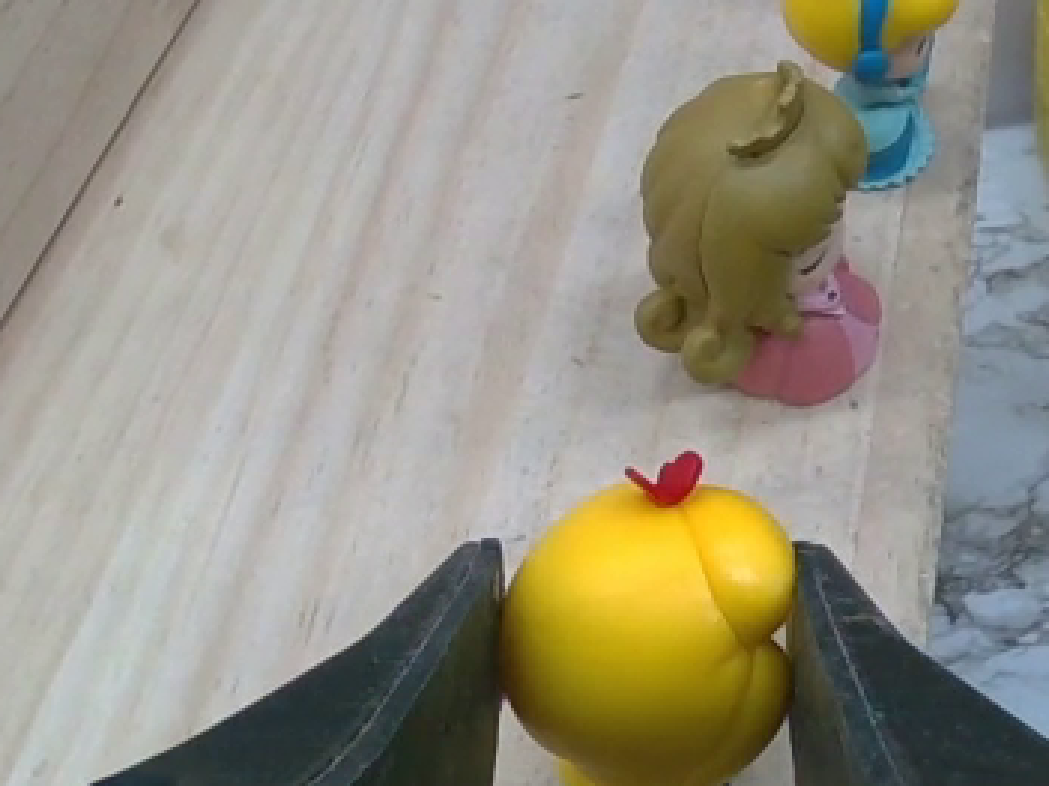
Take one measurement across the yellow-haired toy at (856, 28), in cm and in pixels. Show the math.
Physical size ≈ 2.6 cm
Edge pixels: (785, 15), (931, 43)
Size in the image = sqrt((931 - 785)^2 + (43 - 15)^2) = 149 px
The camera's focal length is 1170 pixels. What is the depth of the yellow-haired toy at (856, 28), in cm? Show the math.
Distance from the camera = focal length * physical size / size in the image = 1170 * 2.6 / 149 = 20.4 cm
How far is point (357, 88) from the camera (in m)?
0.256
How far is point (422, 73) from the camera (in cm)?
25.7
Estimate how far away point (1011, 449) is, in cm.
67.4
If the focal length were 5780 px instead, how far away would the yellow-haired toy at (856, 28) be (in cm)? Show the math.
Distance from the camera = focal length * physical size / size in the image = 5780 * 2.6 / 149 = 100.9 cm
